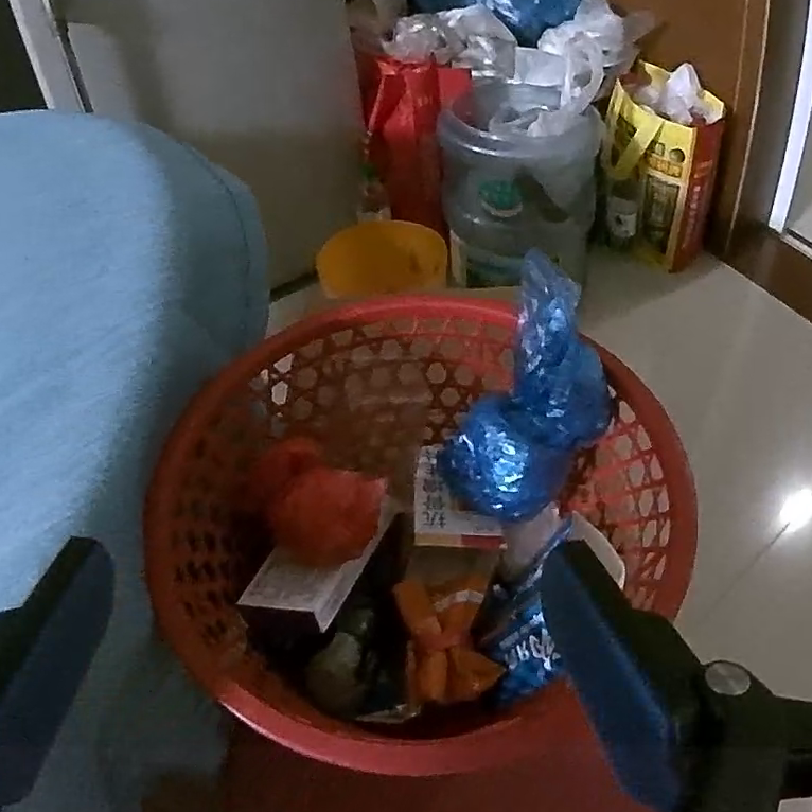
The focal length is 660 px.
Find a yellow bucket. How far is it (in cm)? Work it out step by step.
Position in the image: (380, 257)
Edges: (315, 262), (446, 248)
Size in pixels = sqrt((446 - 315)^2 + (262 - 248)^2) = 132 px
True size ≈ 19.5 cm
Distance from the camera = focal length * true size / size in pixels = 660 * 19.5 / 132 = 97.5 cm
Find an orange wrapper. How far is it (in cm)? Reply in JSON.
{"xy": [443, 638], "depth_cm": 30.3}
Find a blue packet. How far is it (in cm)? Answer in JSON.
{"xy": [523, 649], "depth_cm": 27.7}
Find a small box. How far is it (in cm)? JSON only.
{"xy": [300, 590], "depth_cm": 30.5}
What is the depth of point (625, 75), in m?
1.063
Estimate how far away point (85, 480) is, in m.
0.238
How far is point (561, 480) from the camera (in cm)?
30.7
